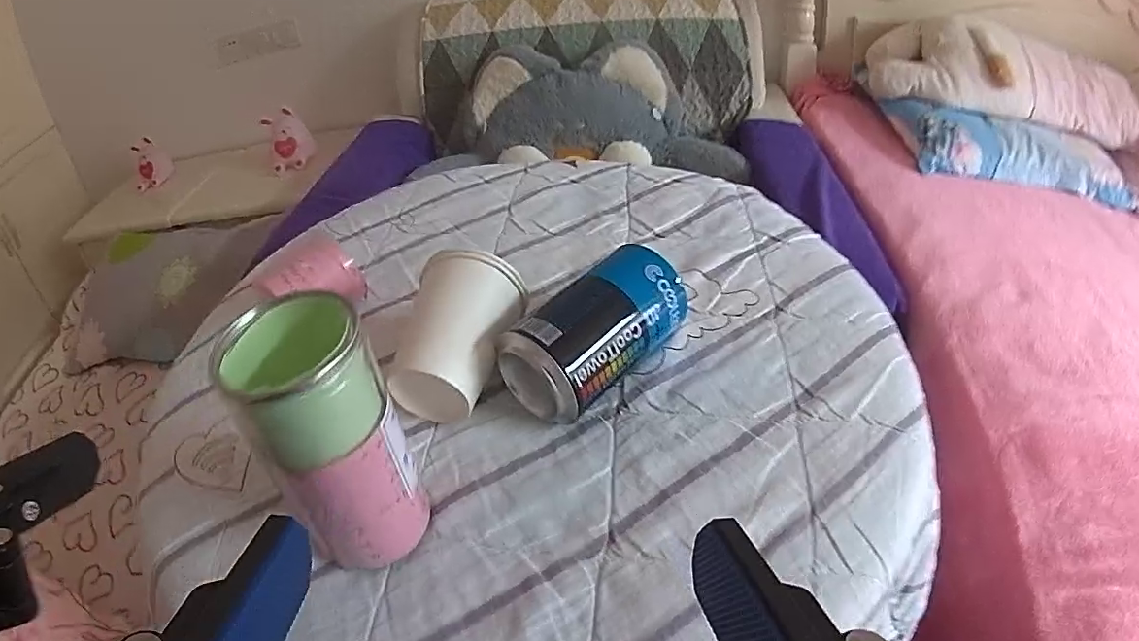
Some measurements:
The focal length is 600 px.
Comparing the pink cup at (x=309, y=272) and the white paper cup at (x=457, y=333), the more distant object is the pink cup.
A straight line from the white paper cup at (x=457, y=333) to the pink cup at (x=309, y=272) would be 14.4cm long.
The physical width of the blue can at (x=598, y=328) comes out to 6.1cm.
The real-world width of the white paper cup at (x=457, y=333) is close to 6.2cm.
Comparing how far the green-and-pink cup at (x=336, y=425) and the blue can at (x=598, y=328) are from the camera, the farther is the blue can.
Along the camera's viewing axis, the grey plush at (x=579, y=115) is 96.7cm out.
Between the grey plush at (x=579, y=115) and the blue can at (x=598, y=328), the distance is 77.5cm.
